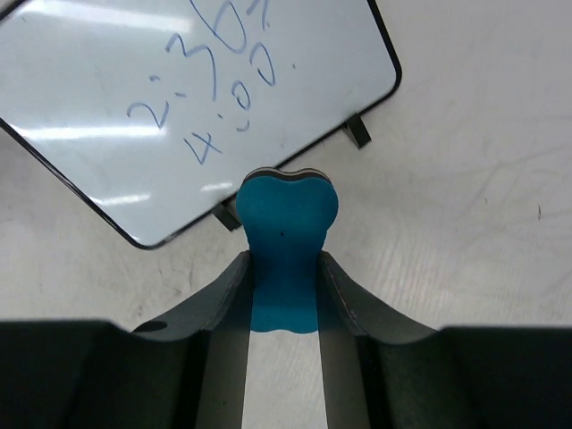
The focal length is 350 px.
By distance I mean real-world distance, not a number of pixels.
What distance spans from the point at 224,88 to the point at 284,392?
28.7 cm

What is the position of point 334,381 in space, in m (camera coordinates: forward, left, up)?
(0.087, -0.012, -0.041)

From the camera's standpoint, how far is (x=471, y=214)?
0.32 meters

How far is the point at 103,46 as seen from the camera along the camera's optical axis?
26.0 centimetres

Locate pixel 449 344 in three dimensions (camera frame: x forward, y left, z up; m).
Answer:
(0.034, -0.016, -0.012)

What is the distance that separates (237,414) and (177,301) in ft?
0.95

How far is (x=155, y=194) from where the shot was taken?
0.32m

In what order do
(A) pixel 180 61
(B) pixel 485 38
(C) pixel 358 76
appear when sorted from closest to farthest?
1. (A) pixel 180 61
2. (C) pixel 358 76
3. (B) pixel 485 38

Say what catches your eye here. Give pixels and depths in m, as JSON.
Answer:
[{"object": "eraser", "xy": [288, 228], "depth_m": 0.137}]

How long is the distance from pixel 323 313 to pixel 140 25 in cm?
25.9

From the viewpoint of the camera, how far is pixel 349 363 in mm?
65

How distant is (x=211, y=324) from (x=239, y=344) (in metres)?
0.03

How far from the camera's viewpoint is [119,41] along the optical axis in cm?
26.0

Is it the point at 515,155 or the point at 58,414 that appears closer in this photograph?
the point at 58,414

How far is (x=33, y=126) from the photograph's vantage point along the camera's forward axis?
0.910 ft

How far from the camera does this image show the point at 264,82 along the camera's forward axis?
29.3 centimetres

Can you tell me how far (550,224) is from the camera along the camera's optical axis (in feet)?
1.00

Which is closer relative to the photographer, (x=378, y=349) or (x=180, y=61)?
(x=378, y=349)
